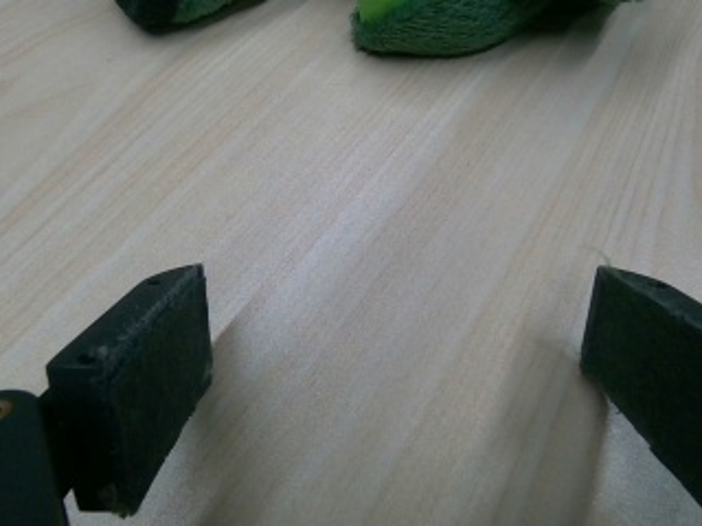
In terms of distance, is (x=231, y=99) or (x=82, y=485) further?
(x=231, y=99)

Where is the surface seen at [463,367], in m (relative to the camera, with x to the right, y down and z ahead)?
(0.024, 0.022, 0.101)

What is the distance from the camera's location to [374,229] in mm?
118

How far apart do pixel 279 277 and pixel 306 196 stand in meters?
0.024

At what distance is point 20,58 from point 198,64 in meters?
0.057

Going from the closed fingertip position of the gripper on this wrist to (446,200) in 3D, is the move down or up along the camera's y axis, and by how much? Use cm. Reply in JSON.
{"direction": "up", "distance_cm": 2.2}

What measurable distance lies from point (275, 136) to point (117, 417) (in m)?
0.091

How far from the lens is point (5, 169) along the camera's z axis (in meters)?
0.127

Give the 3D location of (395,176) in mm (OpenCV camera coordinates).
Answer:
(12, -23, 125)

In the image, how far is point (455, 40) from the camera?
14.0 cm

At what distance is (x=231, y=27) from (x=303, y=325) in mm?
107

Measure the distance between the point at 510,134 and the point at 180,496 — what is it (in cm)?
11.9

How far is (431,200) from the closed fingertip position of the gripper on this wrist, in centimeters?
2.6

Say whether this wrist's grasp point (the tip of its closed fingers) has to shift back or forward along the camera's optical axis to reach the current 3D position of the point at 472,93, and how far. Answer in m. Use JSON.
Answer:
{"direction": "forward", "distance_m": 0.028}

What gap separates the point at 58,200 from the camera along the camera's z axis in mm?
122

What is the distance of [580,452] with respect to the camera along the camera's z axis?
9.3 cm

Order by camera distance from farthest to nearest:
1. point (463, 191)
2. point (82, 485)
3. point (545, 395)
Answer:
point (463, 191) > point (545, 395) > point (82, 485)

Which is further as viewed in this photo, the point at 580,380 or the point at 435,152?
the point at 435,152

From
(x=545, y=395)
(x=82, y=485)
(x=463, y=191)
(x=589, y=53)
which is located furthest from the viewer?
(x=589, y=53)

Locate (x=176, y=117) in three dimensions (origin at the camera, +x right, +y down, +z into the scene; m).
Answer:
(-0.050, -0.042, 0.136)

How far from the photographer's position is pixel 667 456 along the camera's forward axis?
0.068m

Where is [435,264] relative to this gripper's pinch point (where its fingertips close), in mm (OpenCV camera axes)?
(9, -6, 0)

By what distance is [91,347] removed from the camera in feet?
0.201

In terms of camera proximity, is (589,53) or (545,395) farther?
(589,53)

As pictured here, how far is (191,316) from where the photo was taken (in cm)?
8.1

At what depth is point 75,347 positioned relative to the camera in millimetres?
61

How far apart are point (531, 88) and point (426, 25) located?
0.120 feet
